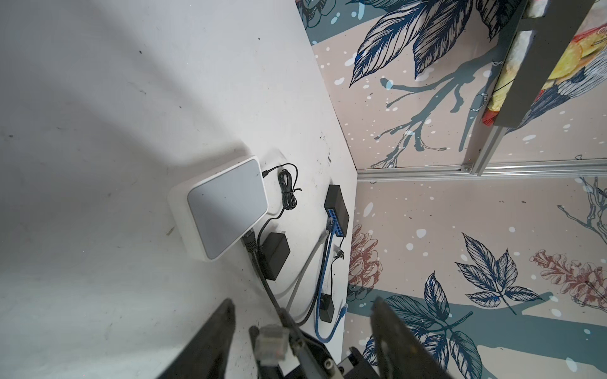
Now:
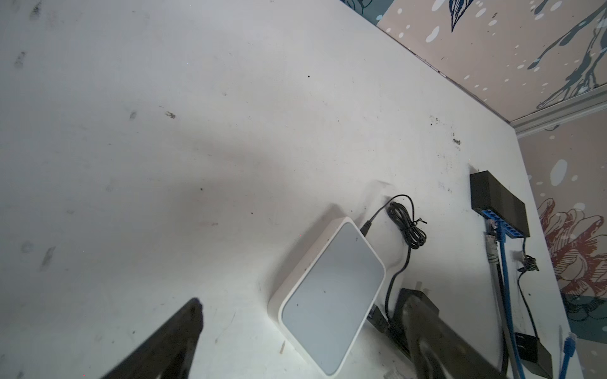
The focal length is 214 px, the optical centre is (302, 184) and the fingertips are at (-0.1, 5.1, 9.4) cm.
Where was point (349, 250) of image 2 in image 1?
[249, 180]
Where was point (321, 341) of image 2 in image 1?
[211, 231]
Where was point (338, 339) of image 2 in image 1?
[223, 235]
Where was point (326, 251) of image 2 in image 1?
[235, 169]
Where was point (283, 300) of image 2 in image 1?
[192, 185]
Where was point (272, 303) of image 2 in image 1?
[179, 186]
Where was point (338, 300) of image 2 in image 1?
[232, 208]
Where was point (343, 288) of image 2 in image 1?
[238, 202]
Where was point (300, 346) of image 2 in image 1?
[195, 226]
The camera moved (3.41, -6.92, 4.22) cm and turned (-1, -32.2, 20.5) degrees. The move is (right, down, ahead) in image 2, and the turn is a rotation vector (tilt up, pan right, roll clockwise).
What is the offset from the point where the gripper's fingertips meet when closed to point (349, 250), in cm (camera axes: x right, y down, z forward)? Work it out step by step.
In image 1: (249, 180)
Lens distortion: small
With the camera's turn undone = (249, 180) rotated by (1, 32.2, -20.5) degrees = (371, 173)
Shift in y = 173 − 250 = -77 px
Pixels from centre = 173 − 184 = -11 px
Depth = (focal length × move down − pixels from centre × move ahead) ÷ shift = (214 × (-6.92) − (-11) × 4.22) ÷ (-77) = (-1480.88 − (-46.42)) ÷ (-77) = -1434.46 ÷ (-77) = 18.6 cm
Right of the camera ≈ 4.1 cm
Down from the camera ≈ 5.4 cm
Offset = (right, down, depth) − fingertips = (4.1, 5.4, 18.6) − (-0.1, 5.1, 9.4) = (4.2, 0.3, 9.2) cm
Would the fingertips close on that exact spot? no
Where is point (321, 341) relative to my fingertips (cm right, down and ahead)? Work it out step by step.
In image 1: (211, 231)
Lens distortion: small
With the camera's turn undone = (211, 231) rotated by (1, 32.2, -20.5) degrees = (354, 231)
Shift in y = 231 − 341 = -110 px
Pixels from centre = 231 − 184 = 47 px
Depth = (focal length × move down − pixels from centre × move ahead) ÷ shift = (214 × (-6.92) − 47 × 4.22) ÷ (-110) = (-1480.88 − 198.34) ÷ (-110) = -1679.22 ÷ (-110) = 15.3 cm
Right of the camera ≈ 1.4 cm
Down from the camera ≈ 10.5 cm
Offset = (right, down, depth) − fingertips = (1.4, 10.5, 15.3) − (-0.1, 5.1, 9.4) = (1.5, 5.4, 5.9) cm
Would the fingertips close on that exact spot? no
